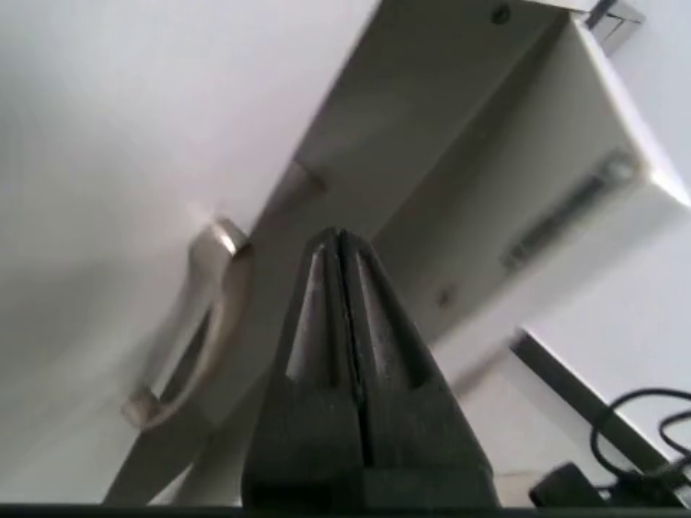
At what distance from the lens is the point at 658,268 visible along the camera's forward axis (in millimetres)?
1194

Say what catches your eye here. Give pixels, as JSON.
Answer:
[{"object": "metal handle", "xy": [219, 330]}]

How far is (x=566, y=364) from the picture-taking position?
1.298 m

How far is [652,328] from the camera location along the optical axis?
1230mm

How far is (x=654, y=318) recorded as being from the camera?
1227 millimetres

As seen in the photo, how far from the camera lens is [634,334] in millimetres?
1227
